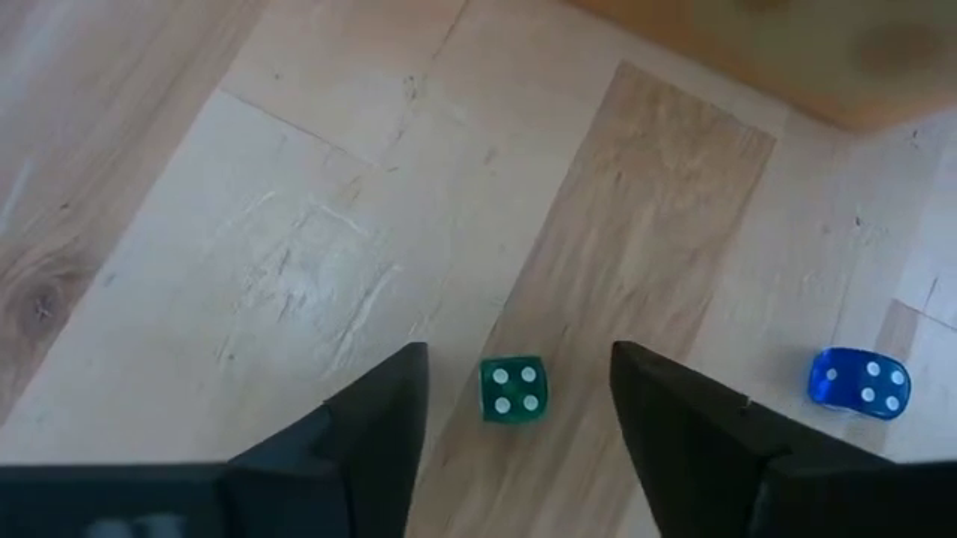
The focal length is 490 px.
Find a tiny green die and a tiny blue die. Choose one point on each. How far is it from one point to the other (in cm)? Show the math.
Tiny green die: at (513, 390), depth ≈ 10.1 cm
Tiny blue die: at (859, 383), depth ≈ 10.7 cm
Gap across the image ≈ 7.8 cm
Depth gap = 10.7 − 10.1 = 0.6 cm
Distance = √(gap across the image² + depth gap²) = √(7.8² + 0.6²) = 7.8 cm
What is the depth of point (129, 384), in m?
0.108
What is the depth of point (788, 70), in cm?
11.8
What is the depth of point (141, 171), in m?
0.114
